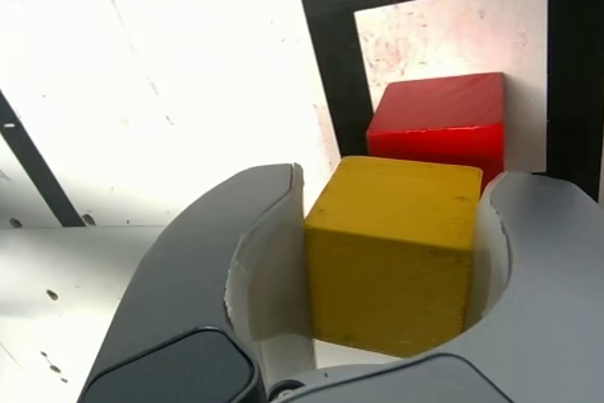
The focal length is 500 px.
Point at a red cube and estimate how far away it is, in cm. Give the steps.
Position in the image: (437, 119)
Edges: (369, 129), (503, 129)
Size in pixels = 503 - 369 = 134 px
Physical size ≈ 4.0 cm
Depth = focal length * physical size / size in pixels = 500 * 4.0 / 134 = 14.9 cm
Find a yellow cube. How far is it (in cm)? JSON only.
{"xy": [403, 311], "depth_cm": 11.6}
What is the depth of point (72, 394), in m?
0.46
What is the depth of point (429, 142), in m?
0.15
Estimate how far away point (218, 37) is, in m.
0.20
